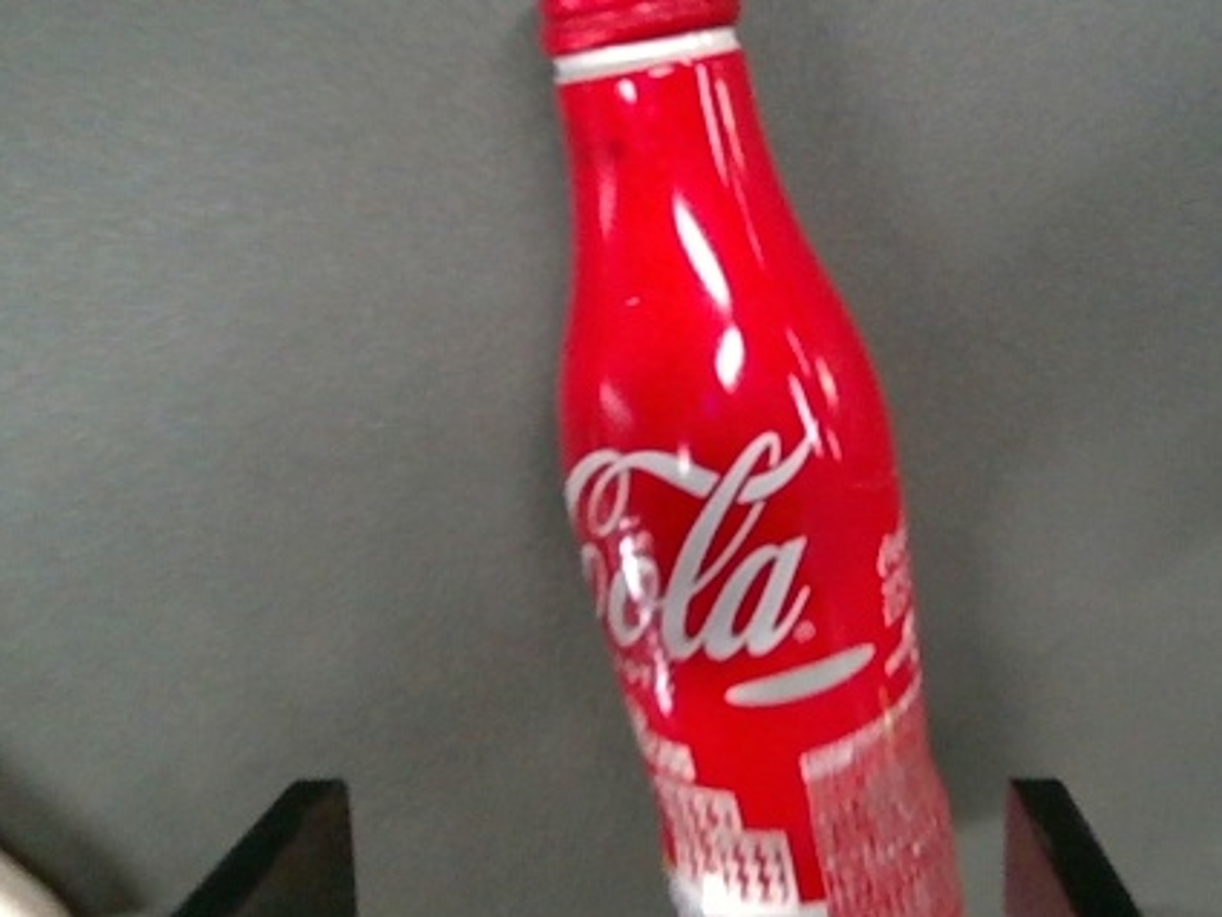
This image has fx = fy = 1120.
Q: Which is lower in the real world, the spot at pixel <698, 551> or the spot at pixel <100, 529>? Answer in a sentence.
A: It's the spot at pixel <100, 529>.
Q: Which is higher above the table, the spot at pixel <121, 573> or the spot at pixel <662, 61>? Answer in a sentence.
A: It's the spot at pixel <662, 61>.
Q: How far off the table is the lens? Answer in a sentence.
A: It's 18.9 centimetres up.
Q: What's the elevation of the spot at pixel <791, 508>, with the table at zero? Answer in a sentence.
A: It's 4.8 centimetres up.
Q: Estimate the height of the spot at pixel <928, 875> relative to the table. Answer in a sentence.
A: It's 4.3 centimetres up.
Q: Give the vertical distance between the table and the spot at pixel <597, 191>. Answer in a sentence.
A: It's 3.5 centimetres up.
